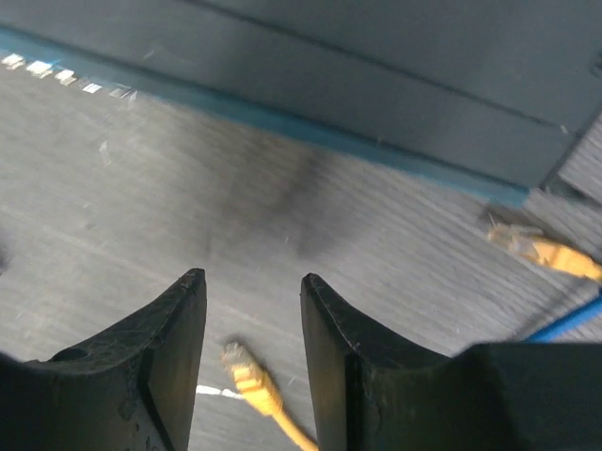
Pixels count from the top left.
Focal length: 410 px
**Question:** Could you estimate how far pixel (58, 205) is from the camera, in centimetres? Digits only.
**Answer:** 14

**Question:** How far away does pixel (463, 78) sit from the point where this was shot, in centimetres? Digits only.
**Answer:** 13

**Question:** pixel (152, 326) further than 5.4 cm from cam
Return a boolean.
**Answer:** true

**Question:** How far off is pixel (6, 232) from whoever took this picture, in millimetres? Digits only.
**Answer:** 142

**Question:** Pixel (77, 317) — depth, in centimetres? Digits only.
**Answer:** 17

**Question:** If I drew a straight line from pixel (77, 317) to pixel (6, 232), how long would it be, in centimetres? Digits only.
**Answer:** 5

